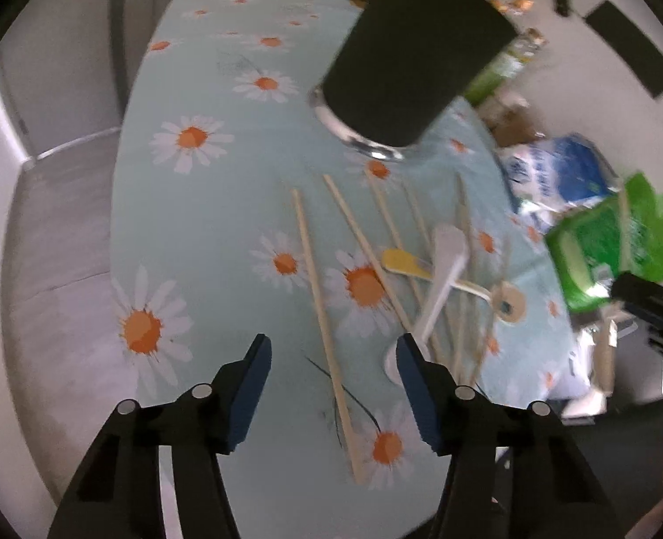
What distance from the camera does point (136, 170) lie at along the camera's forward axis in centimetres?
13.8

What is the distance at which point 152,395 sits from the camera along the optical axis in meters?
0.106

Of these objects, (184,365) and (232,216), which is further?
(232,216)

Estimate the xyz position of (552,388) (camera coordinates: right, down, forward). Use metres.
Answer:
(0.266, 0.144, 0.224)

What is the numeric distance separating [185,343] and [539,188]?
0.429 m

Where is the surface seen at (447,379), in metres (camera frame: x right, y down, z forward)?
(0.039, 0.037, 0.081)

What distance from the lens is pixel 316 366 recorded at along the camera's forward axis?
5.67 inches

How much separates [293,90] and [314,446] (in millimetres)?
280

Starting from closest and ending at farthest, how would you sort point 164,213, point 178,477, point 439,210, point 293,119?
1. point 178,477
2. point 164,213
3. point 293,119
4. point 439,210

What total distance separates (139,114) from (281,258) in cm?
17.0

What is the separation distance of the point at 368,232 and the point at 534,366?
0.233m

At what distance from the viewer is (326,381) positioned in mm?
143

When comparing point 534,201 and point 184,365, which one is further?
point 534,201

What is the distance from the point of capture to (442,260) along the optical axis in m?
0.183

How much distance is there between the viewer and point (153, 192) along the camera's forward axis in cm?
13.9

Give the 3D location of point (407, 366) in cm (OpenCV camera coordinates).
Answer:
(2.9, 3.7, 9.7)

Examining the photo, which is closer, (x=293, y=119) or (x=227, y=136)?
(x=227, y=136)

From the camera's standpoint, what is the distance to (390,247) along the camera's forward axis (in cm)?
19.1

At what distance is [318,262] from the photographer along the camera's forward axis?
166 millimetres

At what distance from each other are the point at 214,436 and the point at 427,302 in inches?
5.99

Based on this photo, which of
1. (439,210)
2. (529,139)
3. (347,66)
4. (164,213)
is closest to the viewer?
(164,213)

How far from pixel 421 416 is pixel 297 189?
0.153 metres

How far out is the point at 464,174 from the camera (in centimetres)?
26.8
